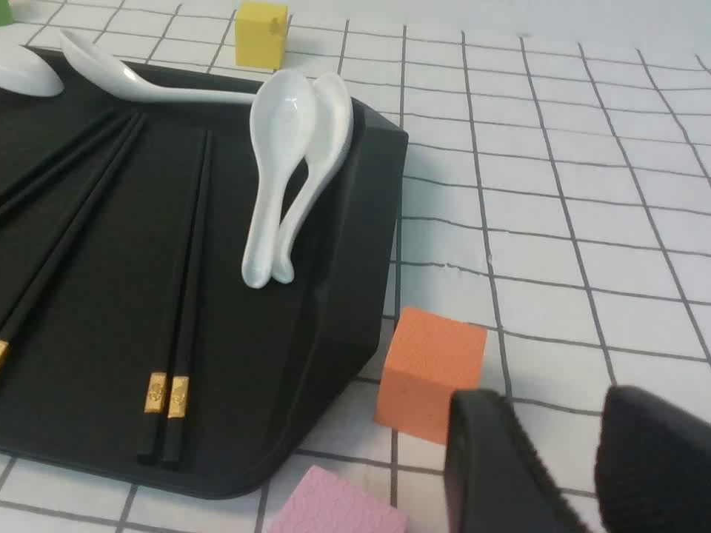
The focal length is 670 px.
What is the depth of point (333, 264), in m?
0.324
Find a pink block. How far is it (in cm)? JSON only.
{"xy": [341, 507], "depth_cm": 23.1}
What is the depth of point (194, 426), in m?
0.287
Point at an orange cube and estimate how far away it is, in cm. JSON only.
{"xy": [431, 367], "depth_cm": 27.0}
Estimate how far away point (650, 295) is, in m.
0.375
